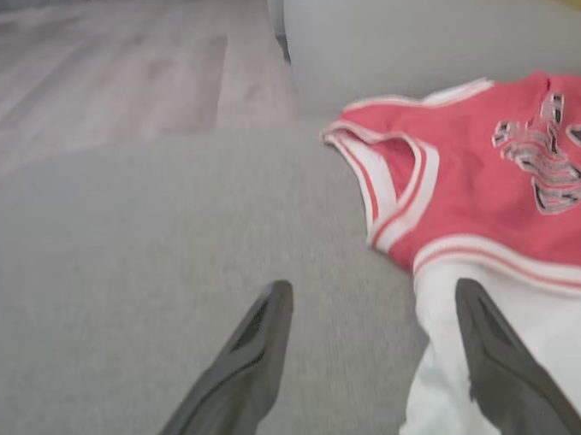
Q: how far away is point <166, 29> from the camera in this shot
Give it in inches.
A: 95.5
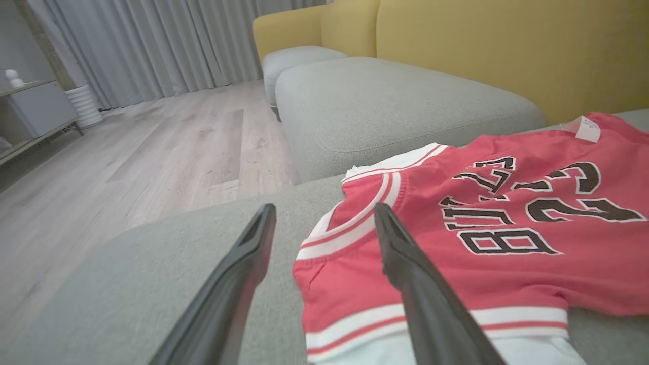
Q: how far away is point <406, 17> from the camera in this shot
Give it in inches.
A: 41.9
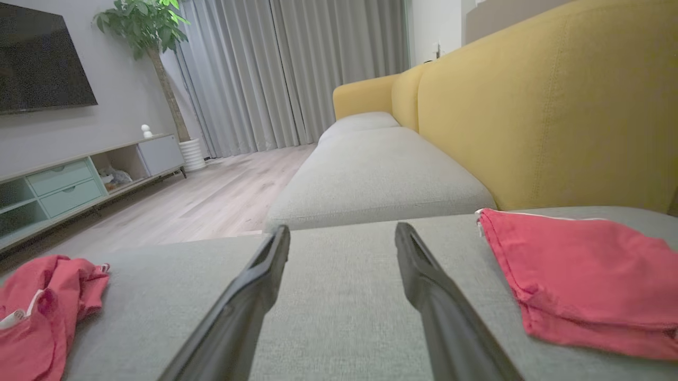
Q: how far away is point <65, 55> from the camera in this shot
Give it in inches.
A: 77.1
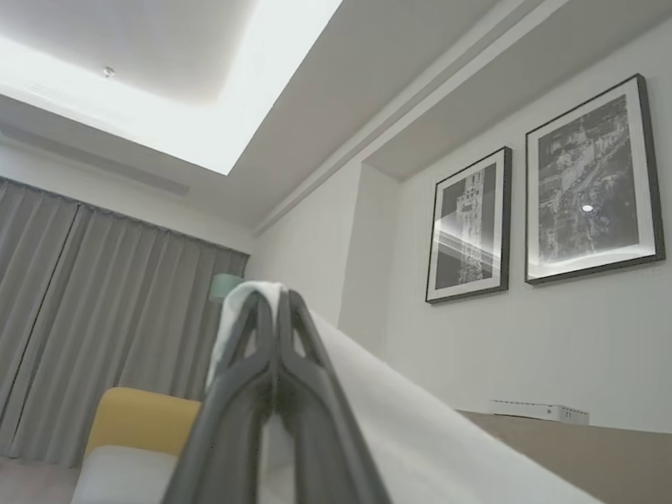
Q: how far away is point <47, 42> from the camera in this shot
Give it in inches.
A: 92.2
